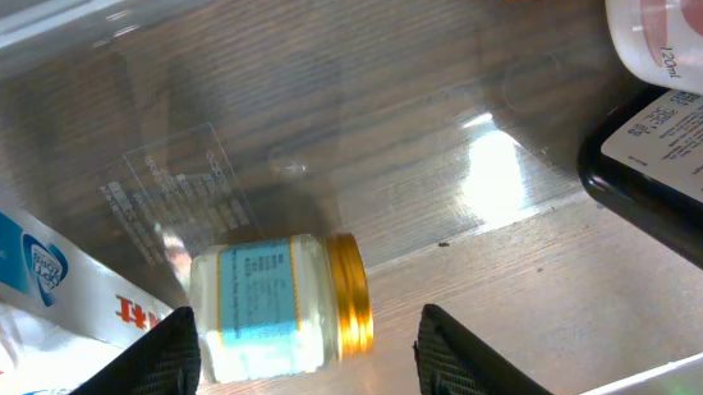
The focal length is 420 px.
Compared with the fingertips, the white bottle seen at (664, 19) sits off to the side by 9.4 cm right.
Along the tool axis, the white bottle seen at (664, 19) sits beyond the tool tip by 4.5 cm.
From the viewpoint of this photo, the container seen at (280, 299) is 11.7 cm away.
From the wrist cam's viewpoint, getting the tool on the white bottle seen at (664, 19) means going up.
